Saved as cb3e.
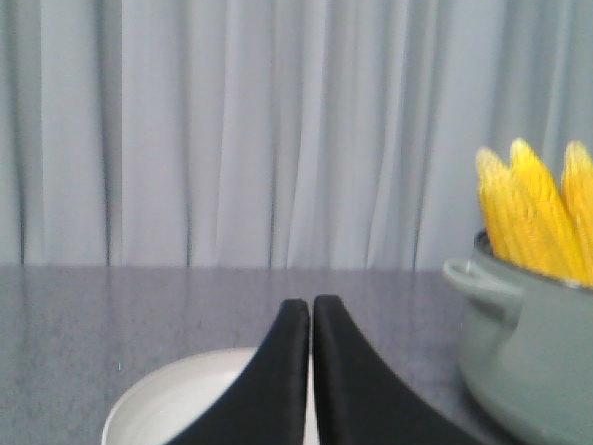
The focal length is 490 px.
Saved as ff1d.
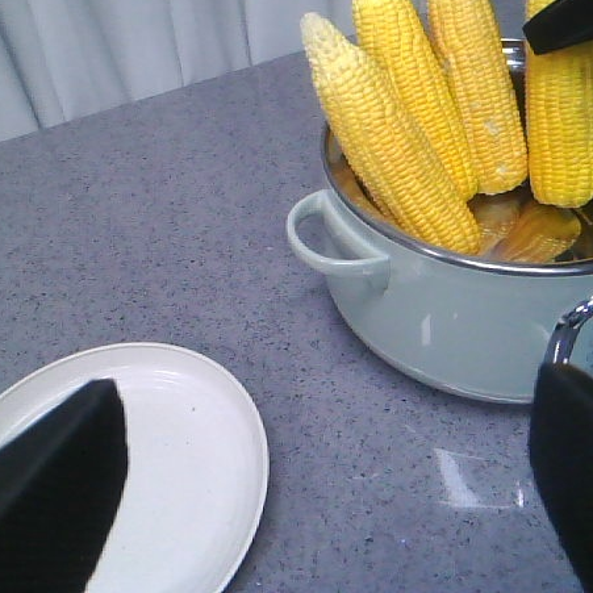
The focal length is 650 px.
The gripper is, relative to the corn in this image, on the left.
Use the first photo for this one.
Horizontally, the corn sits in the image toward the right.
